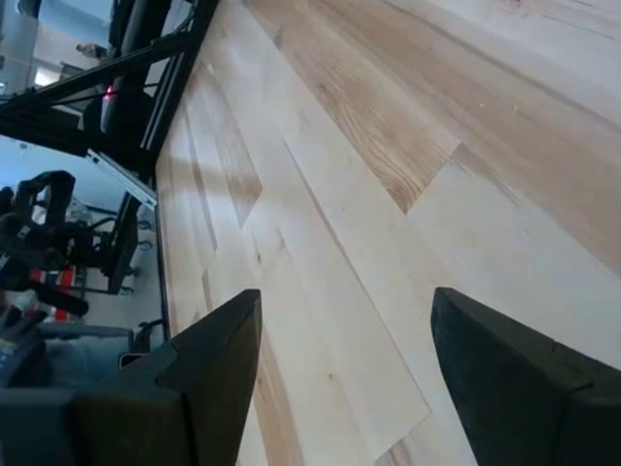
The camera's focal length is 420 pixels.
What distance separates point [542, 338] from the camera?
7.5 centimetres
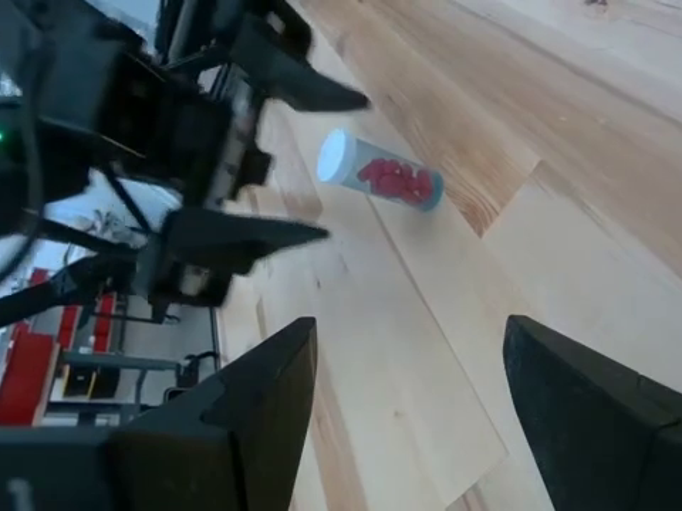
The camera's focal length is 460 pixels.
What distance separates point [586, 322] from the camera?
15.0 centimetres
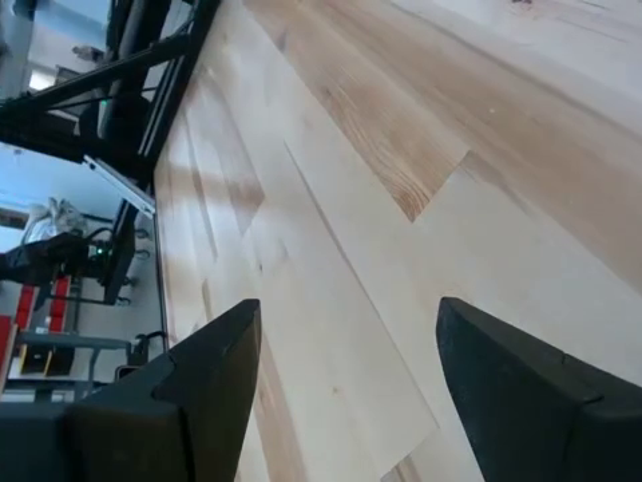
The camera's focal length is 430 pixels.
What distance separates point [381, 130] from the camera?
24.0 centimetres
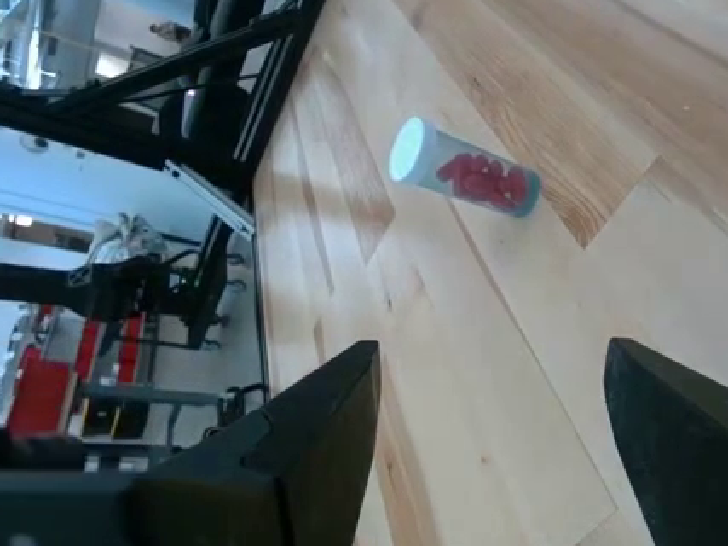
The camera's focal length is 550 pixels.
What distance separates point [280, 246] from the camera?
58.8 centimetres
